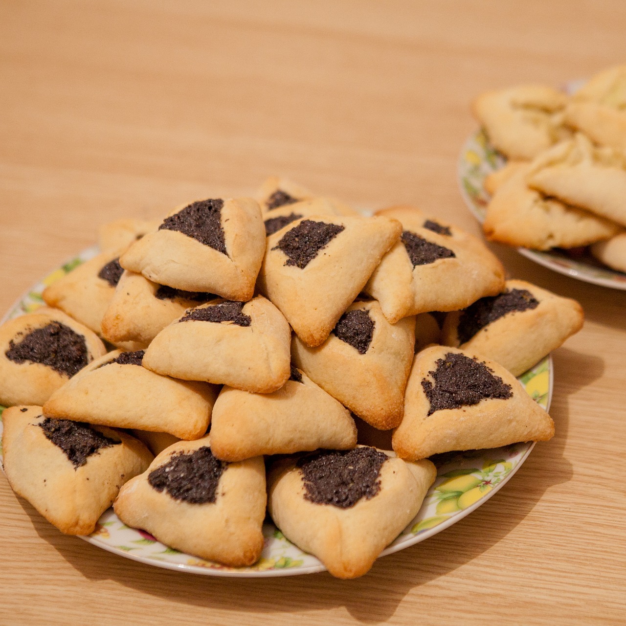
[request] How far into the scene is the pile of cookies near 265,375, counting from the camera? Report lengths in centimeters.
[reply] Approximately 38.3 cm.
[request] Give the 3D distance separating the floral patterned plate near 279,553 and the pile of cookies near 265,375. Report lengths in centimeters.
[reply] Approximately 6.9 cm.
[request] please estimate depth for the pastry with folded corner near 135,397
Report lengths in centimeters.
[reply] Approximately 39.1 cm.
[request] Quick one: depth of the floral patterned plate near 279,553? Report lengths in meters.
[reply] Approximately 0.379 m.
